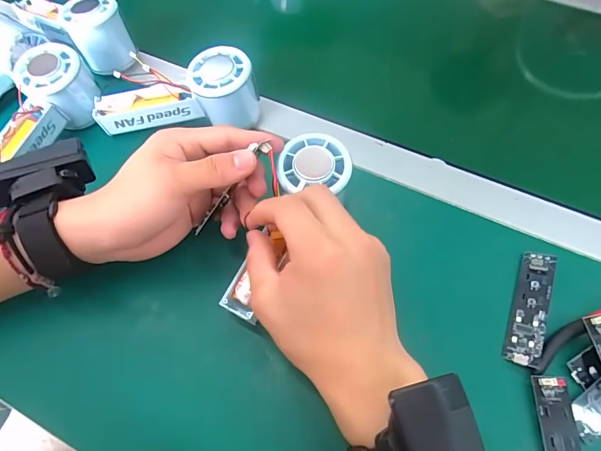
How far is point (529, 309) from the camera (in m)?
0.291
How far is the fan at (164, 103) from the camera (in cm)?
36.1
